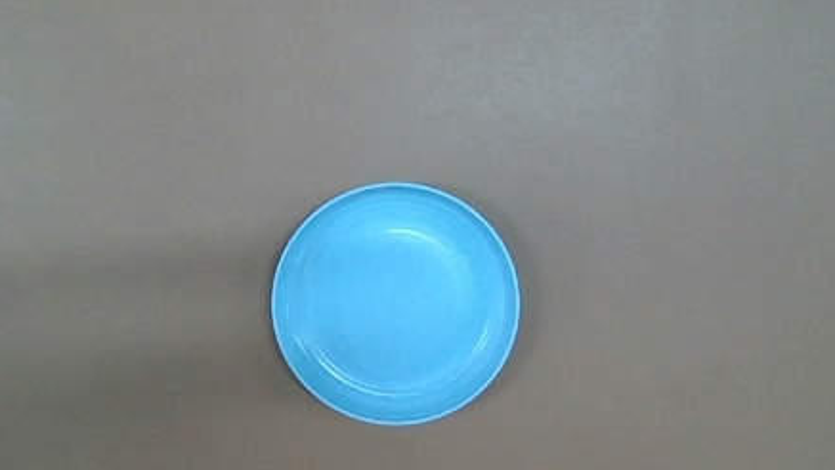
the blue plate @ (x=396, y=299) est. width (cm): 19.7
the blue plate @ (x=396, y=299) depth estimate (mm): 607
